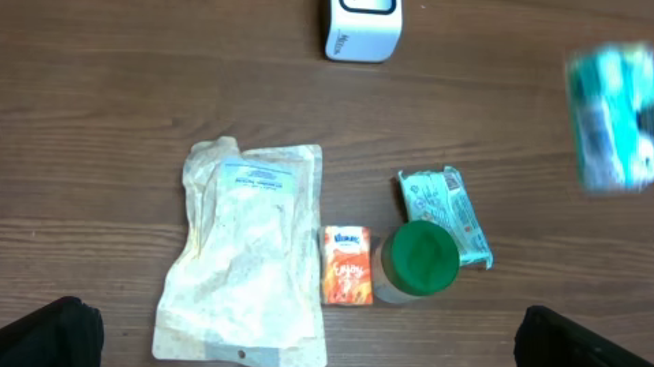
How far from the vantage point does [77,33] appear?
492 mm

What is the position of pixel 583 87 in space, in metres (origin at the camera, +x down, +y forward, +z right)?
(-0.055, 0.257, 0.146)

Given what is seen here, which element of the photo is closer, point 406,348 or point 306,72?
point 406,348

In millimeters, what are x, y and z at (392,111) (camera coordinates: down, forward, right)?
(-91, 557, 81)

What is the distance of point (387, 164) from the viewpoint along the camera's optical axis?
0.528 metres

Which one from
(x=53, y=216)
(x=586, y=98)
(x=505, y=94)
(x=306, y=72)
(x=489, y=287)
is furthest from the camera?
(x=505, y=94)

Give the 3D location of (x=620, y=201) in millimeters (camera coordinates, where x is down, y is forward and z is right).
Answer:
(23, 591, 380)

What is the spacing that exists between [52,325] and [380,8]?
1.688 ft

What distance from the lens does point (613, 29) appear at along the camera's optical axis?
0.718m

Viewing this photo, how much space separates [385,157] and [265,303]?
0.733 ft

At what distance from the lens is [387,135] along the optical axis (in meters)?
0.542

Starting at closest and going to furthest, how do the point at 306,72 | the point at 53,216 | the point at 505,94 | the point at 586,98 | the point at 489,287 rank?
the point at 586,98 → the point at 53,216 → the point at 489,287 → the point at 306,72 → the point at 505,94

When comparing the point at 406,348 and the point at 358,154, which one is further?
the point at 358,154

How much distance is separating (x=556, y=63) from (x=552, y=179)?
0.195 metres

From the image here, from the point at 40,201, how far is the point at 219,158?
178 millimetres

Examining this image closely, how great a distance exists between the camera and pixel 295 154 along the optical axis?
488mm

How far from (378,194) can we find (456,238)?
0.315ft

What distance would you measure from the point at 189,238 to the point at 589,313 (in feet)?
1.481

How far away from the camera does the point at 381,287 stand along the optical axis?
431 millimetres

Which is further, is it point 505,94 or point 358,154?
point 505,94

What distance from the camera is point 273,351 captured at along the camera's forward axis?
0.408m

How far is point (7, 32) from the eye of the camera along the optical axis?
1.548 ft

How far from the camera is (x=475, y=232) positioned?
19.17 inches
